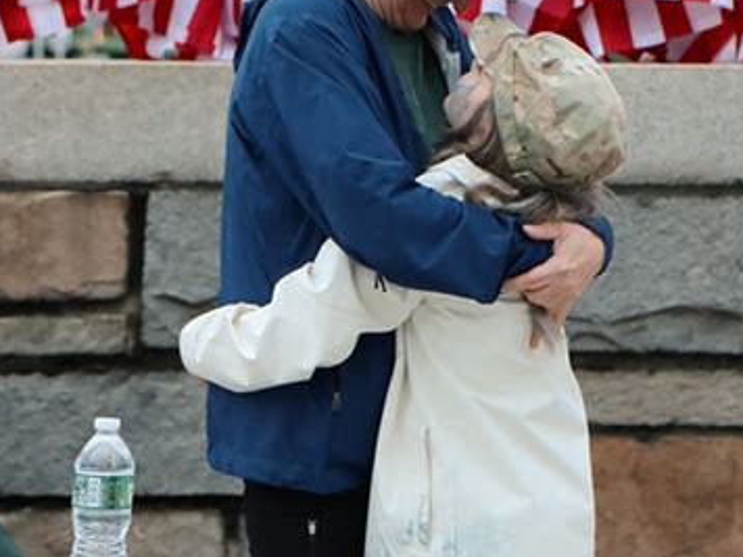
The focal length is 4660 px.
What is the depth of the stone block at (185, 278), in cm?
900.0
